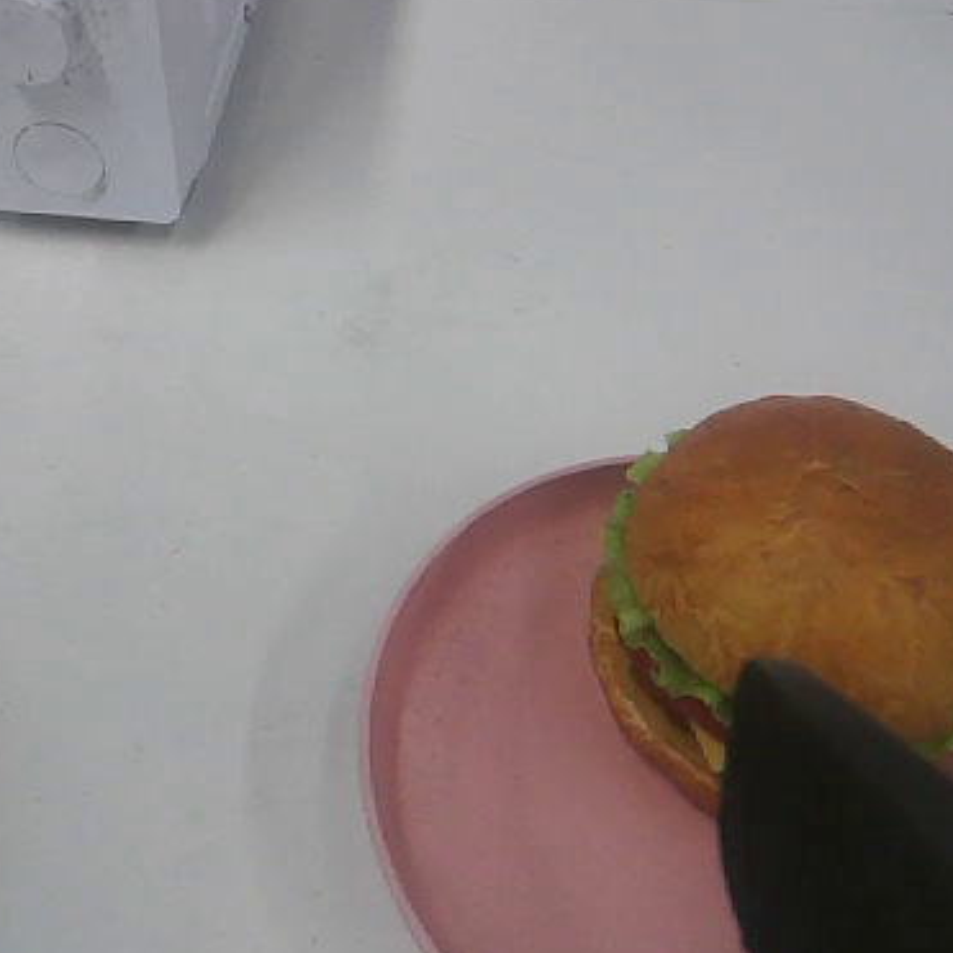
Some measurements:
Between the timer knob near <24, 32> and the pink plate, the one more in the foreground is the pink plate.
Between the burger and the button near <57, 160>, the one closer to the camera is the burger.
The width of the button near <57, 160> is 0.035 meters.
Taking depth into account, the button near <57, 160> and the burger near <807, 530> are 0.332 meters apart.
